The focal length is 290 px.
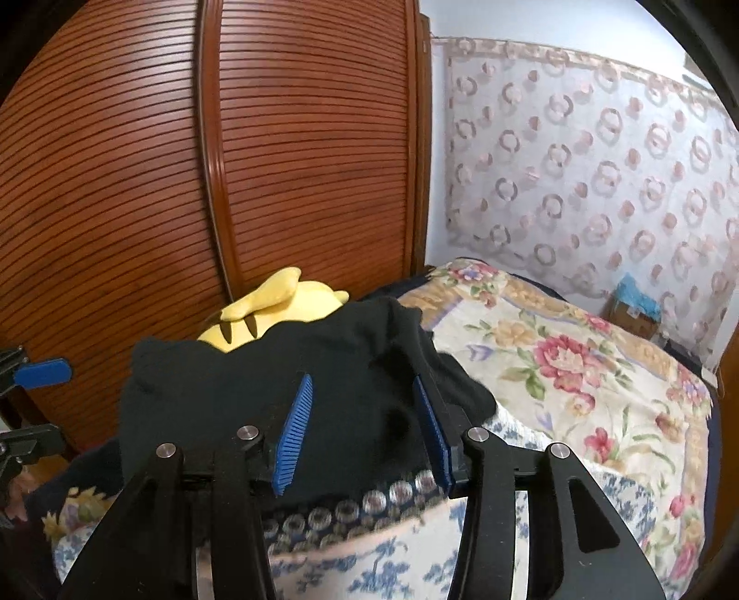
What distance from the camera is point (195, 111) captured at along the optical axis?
1.448 feet

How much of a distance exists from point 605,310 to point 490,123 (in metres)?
1.398

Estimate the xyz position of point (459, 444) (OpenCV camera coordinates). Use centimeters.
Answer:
(2.8, 4.0, 7.1)

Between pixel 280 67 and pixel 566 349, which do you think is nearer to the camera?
pixel 280 67

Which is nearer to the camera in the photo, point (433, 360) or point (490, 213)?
point (433, 360)

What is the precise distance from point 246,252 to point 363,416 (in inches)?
24.11

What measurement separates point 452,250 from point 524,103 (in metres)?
1.222

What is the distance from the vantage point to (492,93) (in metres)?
1.281

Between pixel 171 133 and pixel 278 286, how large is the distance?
44.7 cm

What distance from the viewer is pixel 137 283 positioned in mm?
508

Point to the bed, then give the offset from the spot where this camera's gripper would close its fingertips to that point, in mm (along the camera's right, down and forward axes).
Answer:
(578, 379), offset (647, 183, 522)

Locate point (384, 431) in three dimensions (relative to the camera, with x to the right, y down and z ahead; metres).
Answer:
(0.012, 0.069, 0.145)

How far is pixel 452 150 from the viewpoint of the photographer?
1.690 m

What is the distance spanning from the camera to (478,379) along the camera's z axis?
2.295 ft

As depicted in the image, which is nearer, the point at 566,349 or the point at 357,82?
the point at 357,82

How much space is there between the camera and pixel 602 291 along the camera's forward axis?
128.6 centimetres

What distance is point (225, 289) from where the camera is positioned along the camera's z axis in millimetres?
695

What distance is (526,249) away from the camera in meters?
1.610
